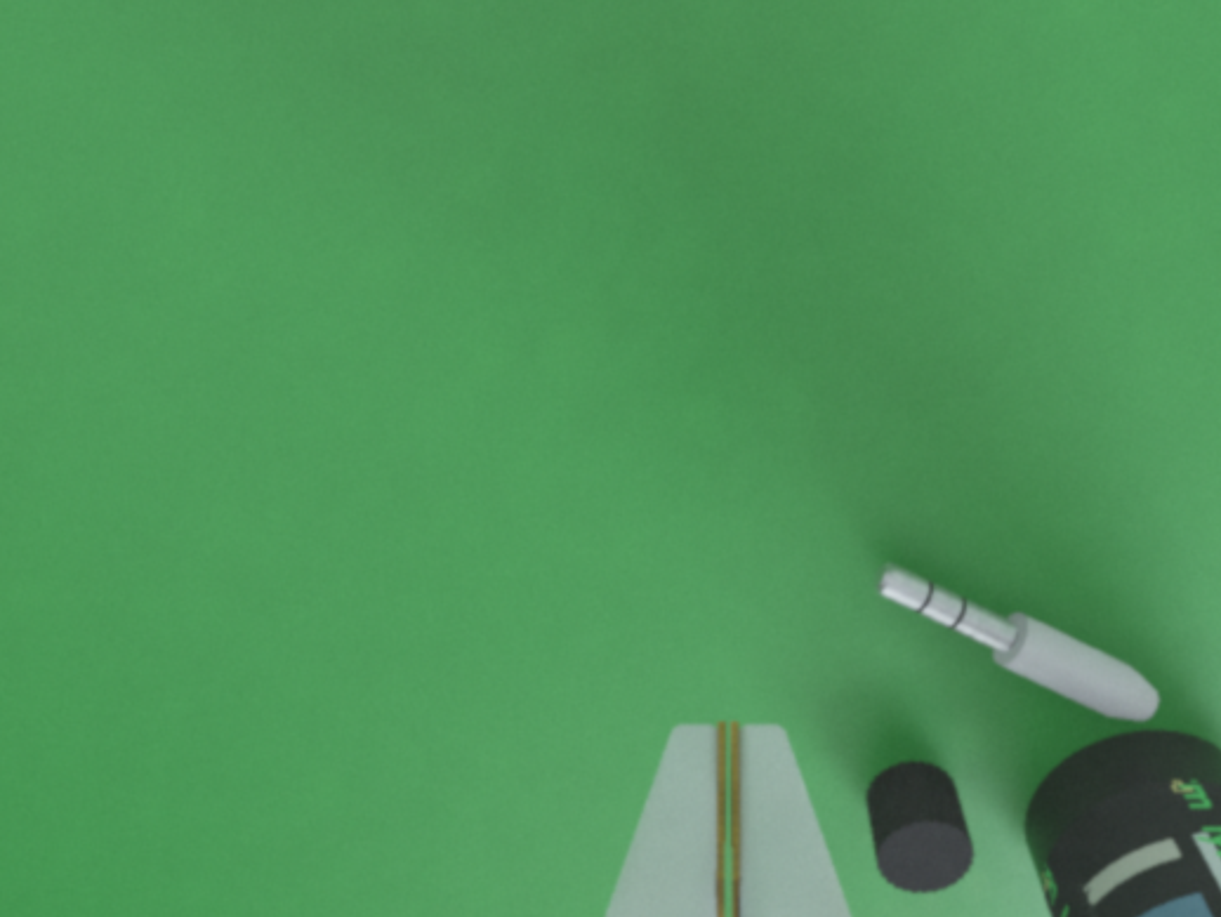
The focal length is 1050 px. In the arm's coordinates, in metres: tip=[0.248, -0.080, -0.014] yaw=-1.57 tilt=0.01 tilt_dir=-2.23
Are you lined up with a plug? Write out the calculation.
Plug: pixel (1028, 647)
Where the gripper would land: (726, 567)
Error right in the image ≈ 0.057 m
Error up in the image ≈ -0.011 m
Image right, in the arm's axes = (cos(yaw), sin(yaw)) = (cos(-1.57), sin(-1.57)) = (0.001, -1.000)
Image up, in the arm's axes = (-sin(yaw), cos(yaw)) = (1.000, 0.001)
Move = error right × image right + error up × image up = 0.057 × (0.001, -1.000) + (-0.011) × (1.000, 0.001) = (-0.011, -0.057) m
Goal = tip + move = (0.248, -0.080) + (-0.011, -0.057) = (0.237, -0.137) m
Length of the move = √((-0.011)² + (-0.057)²) = 0.058 m
Lined up (within 0.02 m)? 0.058 ≥ 0.02, so no
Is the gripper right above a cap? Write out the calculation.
Cap: pixel (918, 828)
Where the gripper would land: (726, 567)
Error right in the image ≈ 0.038 m
Error up in the image ≈ -0.050 m
Image right, in the arm's axes = (cos(yaw), sin(yaw)) = (cos(-1.57), sin(-1.57)) = (0.001, -1.000)
Image up, in the arm's axes = (-sin(yaw), cos(yaw)) = (1.000, 0.001)
Move = error right × image right + error up × image up = 0.038 × (0.001, -1.000) + (-0.050) × (1.000, 0.001) = (-0.050, -0.038) m
Goal = tip + move = (0.248, -0.080) + (-0.050, -0.038) = (0.198, -0.118) m
Length of the move = √((-0.050)² + (-0.038)²) = 0.063 m
Lined up (within 0.02 m)? 0.063 ≥ 0.02, so no
